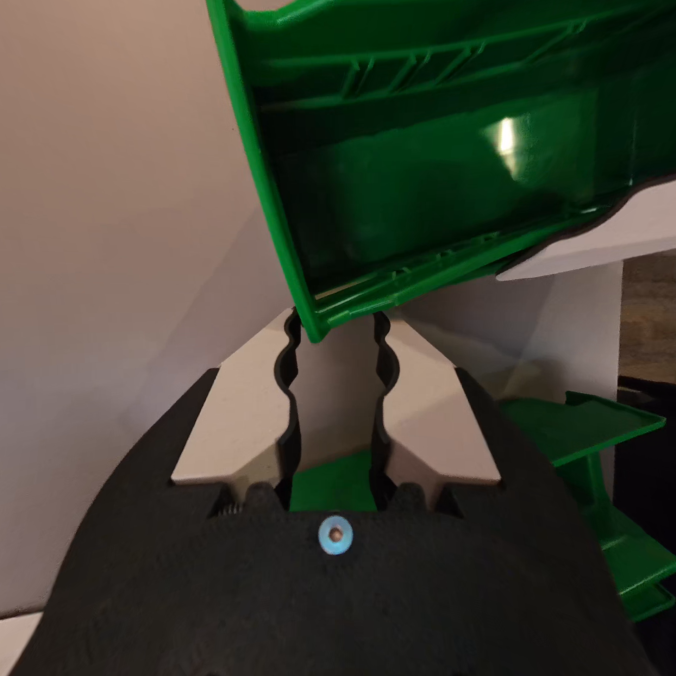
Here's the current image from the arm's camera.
Point [238, 361] or point [637, 95], which one's closer?
Answer: point [238, 361]
Point [323, 552] or point [284, 449], which one's closer?
Answer: point [323, 552]
Point [123, 514] or point [399, 383], which one's closer?
Answer: point [123, 514]
depth from camera for point [195, 192]
I need it in millimeters. Digits only.
Answer: 207
Q: distance between point [123, 514] and point [637, 95] (millimeters)? Digits only.
Answer: 324
